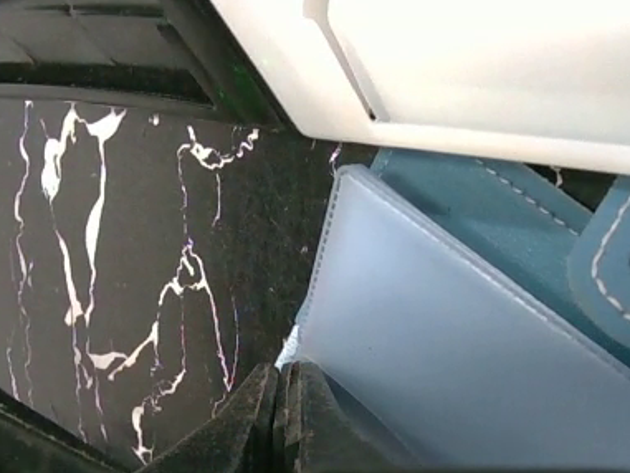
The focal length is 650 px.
Tell which is farther away: the point at column 37, row 70 or the point at column 33, row 308. Use a full sentence.
Answer:
In this photo, of the point at column 37, row 70 and the point at column 33, row 308, the more distant one is the point at column 33, row 308.
Of the two, the point at column 42, row 432 and the point at column 229, row 452, which one is farther back? Use a full sentence.
Answer:
Seen from the camera, of the point at column 42, row 432 and the point at column 229, row 452 the further one is the point at column 42, row 432.
What's the as-the-crow-flies distance from the point at column 37, row 70 to the point at column 286, row 17, in cm? Use a full sentence.
Answer:
Between the point at column 37, row 70 and the point at column 286, row 17, the distance is 9.1cm.
depth of the point at column 561, row 374
Report lengths in cm. Use a full sentence.
Answer:
The point at column 561, row 374 appears at a camera distance of 11.0cm.
Depth reading at the point at column 161, row 100, in cm? Use a full sentence.
Answer:
The depth of the point at column 161, row 100 is 12.3cm.
what's the real distance the point at column 33, row 308 to the point at column 161, row 100
Report lengths in cm. Use a full sentence.
Answer:
The distance from the point at column 33, row 308 to the point at column 161, row 100 is 14.3cm.
Tell me the distance from the camera to the point at column 286, row 17. Report lengths in cm. Use a full sentence.
Answer:
Measured from the camera, the point at column 286, row 17 is 8.2cm away.
Judging from the image, how far is the point at column 561, row 374 from the point at column 42, row 432, in cm? Use a full sentence.
Answer:
The real-world distance between the point at column 561, row 374 and the point at column 42, row 432 is approximately 10.9cm.
